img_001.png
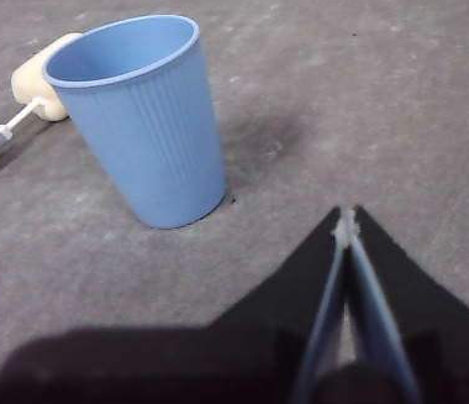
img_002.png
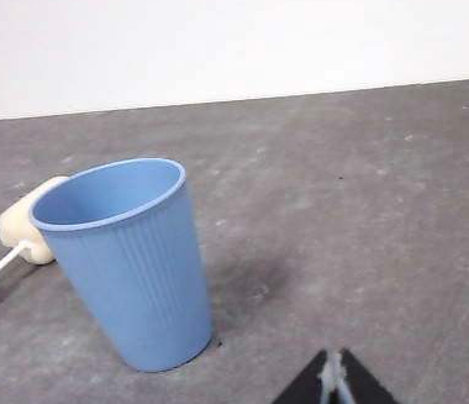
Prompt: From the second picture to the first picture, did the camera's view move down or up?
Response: down

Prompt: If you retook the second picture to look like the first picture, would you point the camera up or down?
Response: down

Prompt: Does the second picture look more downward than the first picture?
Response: no

